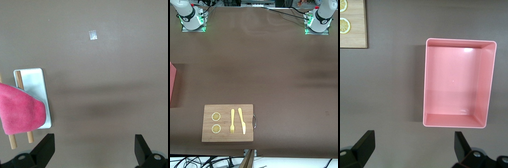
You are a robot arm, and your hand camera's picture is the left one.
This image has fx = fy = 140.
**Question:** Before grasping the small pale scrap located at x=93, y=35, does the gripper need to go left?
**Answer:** Yes.

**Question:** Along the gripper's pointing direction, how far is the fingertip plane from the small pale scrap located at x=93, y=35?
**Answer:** 32.6cm.

